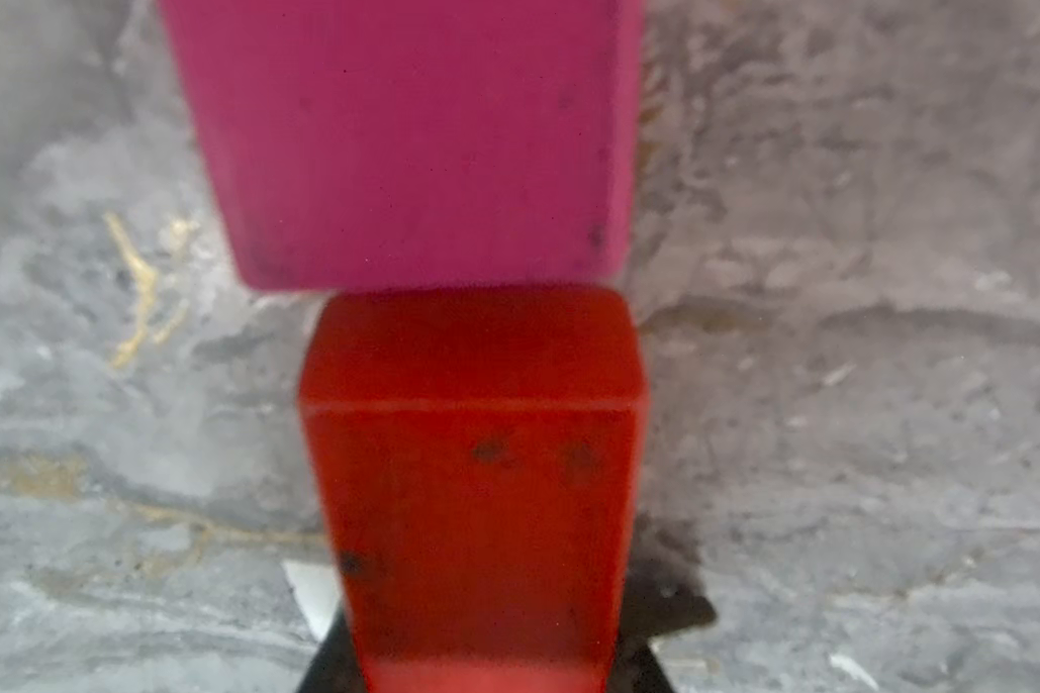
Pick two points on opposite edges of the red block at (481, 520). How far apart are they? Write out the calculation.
Actual size ≈ 2.7 cm
Edges: (324, 520), (632, 520)
Size in pixels = 632 − 324 = 308 px
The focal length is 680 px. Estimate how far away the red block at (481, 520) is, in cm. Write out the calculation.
Distance = focal length × actual size / size in pixels = 680 × 2.7 / 308 = 6.0 cm
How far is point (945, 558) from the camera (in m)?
0.09
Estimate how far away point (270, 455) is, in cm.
7.9
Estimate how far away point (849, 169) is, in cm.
6.0
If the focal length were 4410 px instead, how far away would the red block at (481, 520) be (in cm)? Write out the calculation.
Distance = focal length × actual size / size in pixels = 4410 × 2.7 / 308 = 38.7 cm
